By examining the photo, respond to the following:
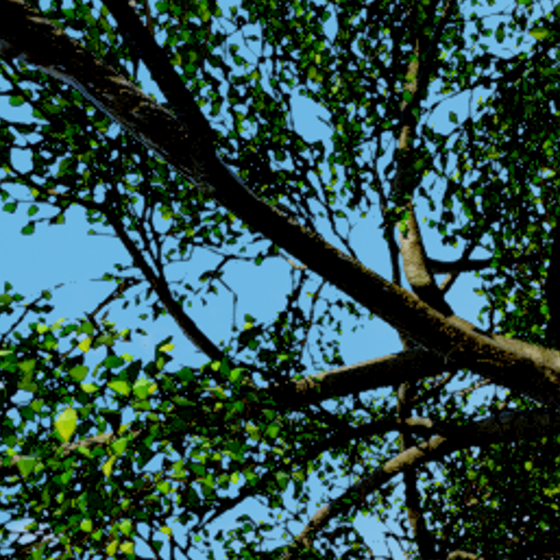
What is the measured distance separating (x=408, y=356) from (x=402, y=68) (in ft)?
15.0

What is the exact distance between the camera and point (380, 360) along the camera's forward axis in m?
7.69

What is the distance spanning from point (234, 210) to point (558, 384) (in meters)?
2.42

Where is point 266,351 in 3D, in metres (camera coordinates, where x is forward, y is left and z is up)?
(7.11, 0.09, -0.77)

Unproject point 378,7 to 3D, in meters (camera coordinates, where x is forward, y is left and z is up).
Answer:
(9.90, -1.38, 3.38)

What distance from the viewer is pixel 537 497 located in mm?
9240

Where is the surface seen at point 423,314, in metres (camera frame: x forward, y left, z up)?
(4.53, -0.95, -0.25)

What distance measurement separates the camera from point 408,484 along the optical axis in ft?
36.5

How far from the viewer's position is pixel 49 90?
26.2ft

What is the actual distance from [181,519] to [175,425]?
2.63 m

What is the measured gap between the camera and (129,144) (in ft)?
26.6

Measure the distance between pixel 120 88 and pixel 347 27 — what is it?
6434mm

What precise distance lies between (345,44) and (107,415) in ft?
23.4

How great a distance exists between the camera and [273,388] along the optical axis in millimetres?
8253

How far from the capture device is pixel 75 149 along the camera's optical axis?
25.2 feet

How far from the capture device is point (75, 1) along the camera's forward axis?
27.3 ft

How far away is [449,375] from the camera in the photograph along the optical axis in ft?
34.3
